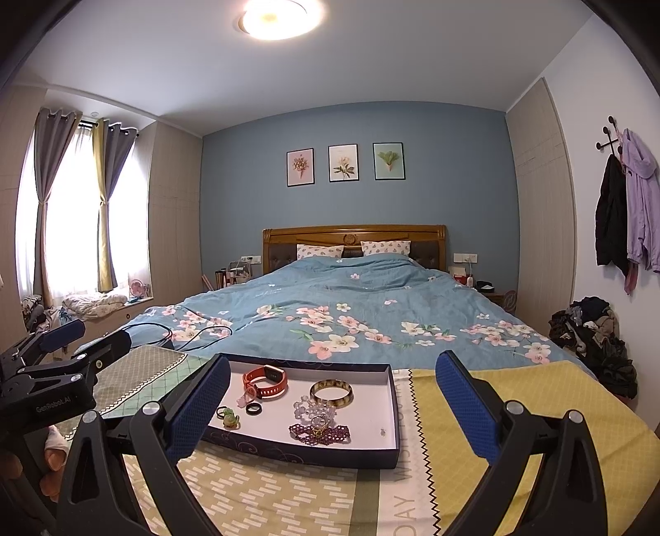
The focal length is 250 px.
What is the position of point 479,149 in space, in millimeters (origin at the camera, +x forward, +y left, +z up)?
(1989, -1509, 1394)

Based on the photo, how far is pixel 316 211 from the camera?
96.85 inches

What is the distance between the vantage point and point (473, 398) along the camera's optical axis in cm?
7.5

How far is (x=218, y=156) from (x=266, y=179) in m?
0.820

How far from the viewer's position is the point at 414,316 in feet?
3.349

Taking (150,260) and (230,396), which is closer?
(230,396)

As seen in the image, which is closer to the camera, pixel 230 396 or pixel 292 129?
pixel 230 396

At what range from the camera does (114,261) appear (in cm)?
184.4

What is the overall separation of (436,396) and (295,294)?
2.993 ft

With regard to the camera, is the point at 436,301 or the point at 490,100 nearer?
the point at 436,301

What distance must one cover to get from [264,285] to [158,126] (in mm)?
2218

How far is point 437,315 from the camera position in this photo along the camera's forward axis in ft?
3.282

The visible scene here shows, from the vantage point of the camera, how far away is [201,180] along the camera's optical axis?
2684 mm

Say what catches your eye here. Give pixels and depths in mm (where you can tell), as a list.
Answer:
- orange smartwatch (267, 380)
- gold-and-dark bangle (331, 393)
- patterned cloth (288, 494): 174 mm
- small pale pink charm (243, 398): 323 mm
- clear bead bracelet (311, 409)
- purple bead bracelet (320, 433)

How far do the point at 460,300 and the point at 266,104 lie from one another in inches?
100.98

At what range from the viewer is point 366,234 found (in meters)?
2.310

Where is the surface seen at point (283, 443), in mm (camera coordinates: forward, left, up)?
(211, 47, -156)

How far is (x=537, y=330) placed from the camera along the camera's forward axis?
5.565ft
